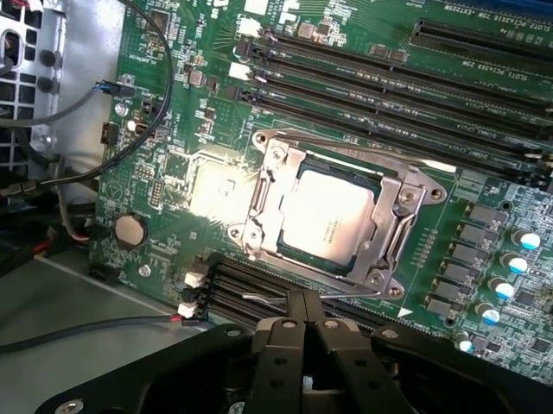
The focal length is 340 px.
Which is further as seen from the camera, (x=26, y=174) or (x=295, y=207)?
(x=26, y=174)

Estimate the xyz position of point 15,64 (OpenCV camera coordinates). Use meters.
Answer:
(-0.158, -0.089, 0.204)

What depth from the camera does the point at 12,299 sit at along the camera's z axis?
0.187 metres

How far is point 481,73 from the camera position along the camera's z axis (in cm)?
15.3

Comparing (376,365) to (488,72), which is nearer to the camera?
(376,365)

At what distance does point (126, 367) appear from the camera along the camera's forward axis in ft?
0.277

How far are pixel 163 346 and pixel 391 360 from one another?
5.27 inches

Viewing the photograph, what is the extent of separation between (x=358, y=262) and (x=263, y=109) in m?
0.095

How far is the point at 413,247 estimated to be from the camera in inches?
6.92

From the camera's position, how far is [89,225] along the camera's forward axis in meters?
0.219

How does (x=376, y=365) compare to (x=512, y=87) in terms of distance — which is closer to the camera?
(x=376, y=365)

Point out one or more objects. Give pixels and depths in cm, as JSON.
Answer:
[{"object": "cpu", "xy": [327, 221], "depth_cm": 17.6}]

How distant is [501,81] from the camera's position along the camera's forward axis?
5.97 inches

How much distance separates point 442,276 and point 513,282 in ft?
0.108

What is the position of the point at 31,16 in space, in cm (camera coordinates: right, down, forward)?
(-14.8, -11.8, 20.4)

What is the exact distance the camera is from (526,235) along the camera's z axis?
0.154 metres

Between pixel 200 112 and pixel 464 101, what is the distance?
13.4 centimetres

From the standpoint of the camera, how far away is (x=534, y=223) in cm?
16.0
